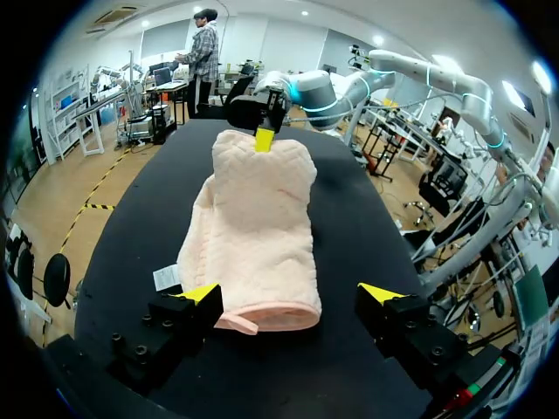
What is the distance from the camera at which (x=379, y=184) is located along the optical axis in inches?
80.46

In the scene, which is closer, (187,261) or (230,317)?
(230,317)

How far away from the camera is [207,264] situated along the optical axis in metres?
0.241

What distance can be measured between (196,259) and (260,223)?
114 mm

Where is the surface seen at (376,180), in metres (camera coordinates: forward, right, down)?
(2.101, 1.130, -0.451)

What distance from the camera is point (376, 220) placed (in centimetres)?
41.9

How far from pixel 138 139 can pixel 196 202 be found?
84.46 inches

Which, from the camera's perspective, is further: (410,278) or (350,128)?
(350,128)

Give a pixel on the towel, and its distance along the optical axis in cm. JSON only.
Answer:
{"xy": [258, 219], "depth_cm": 27.0}

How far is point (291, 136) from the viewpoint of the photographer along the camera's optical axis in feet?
2.108

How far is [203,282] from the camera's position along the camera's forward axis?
0.226 metres

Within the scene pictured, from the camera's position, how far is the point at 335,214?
15.74 inches

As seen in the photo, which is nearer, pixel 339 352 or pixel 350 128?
pixel 339 352

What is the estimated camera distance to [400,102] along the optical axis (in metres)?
3.397

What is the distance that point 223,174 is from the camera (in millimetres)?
258

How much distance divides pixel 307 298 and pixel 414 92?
545.4cm

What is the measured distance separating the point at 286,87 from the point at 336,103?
13.0cm

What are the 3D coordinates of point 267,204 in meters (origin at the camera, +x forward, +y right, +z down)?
(0.272, -0.028, -0.017)
